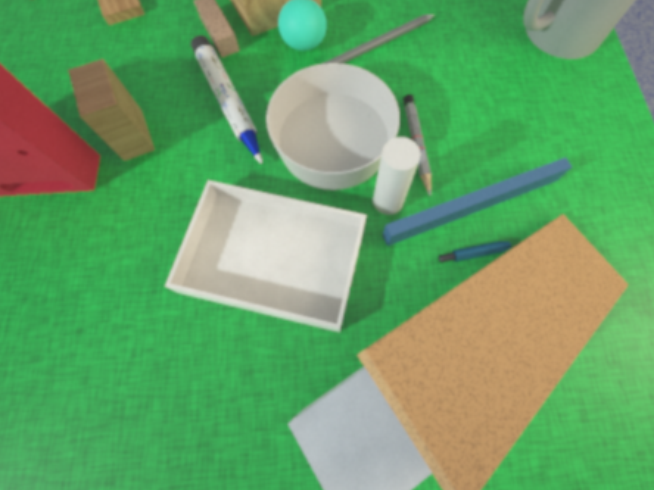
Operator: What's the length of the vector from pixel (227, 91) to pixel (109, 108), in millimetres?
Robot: 86
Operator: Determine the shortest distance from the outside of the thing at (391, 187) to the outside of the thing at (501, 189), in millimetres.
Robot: 13
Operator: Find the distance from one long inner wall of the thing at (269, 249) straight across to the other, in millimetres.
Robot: 72
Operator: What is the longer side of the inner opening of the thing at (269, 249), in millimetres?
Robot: 108
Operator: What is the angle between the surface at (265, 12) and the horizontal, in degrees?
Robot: 90
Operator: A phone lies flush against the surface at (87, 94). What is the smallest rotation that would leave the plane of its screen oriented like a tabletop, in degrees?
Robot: 0
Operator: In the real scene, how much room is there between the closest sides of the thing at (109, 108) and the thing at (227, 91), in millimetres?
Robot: 58
